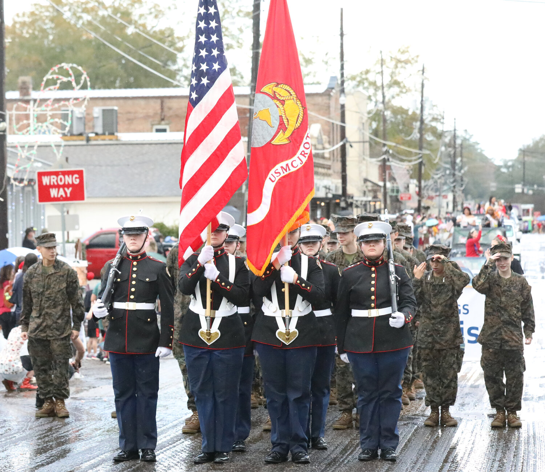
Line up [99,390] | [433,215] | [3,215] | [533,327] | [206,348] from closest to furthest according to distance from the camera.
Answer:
[206,348]
[533,327]
[99,390]
[3,215]
[433,215]

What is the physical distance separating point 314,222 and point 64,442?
2600 cm

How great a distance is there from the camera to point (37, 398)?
991cm

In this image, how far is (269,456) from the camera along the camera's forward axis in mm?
7301

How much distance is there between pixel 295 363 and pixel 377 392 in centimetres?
80

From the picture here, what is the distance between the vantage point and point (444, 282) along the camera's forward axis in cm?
923

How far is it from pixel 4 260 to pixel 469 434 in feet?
25.6

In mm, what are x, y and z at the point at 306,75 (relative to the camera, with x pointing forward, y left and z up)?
(62062, -2433, 11610)

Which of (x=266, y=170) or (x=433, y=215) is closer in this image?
(x=266, y=170)

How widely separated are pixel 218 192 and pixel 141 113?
41767 millimetres

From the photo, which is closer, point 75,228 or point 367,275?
point 367,275

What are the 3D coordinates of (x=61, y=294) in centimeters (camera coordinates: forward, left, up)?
(969, 238, -66)

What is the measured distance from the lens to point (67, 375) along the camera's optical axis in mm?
9672

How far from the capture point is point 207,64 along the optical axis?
795cm

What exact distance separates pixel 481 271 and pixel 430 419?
65.1 inches

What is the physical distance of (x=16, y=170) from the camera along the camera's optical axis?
22219mm

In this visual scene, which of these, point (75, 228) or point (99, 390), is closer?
point (99, 390)

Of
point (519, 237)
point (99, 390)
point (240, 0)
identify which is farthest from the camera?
point (240, 0)

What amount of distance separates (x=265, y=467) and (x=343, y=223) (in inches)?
141

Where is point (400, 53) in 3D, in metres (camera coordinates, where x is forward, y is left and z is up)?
(72.44, -10.79, 15.39)

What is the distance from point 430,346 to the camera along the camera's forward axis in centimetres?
913

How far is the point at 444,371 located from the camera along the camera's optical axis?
9.07 meters

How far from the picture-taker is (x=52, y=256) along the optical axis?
31.7 feet
